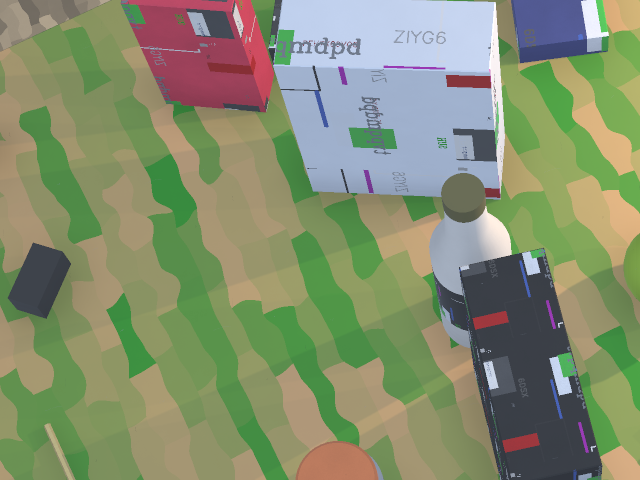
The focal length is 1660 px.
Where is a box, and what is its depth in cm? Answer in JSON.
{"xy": [393, 93], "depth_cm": 123.0}
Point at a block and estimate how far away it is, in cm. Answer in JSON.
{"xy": [39, 280], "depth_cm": 137.8}
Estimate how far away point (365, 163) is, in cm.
134.5
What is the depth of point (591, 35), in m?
1.400
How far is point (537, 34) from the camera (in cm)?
140.7
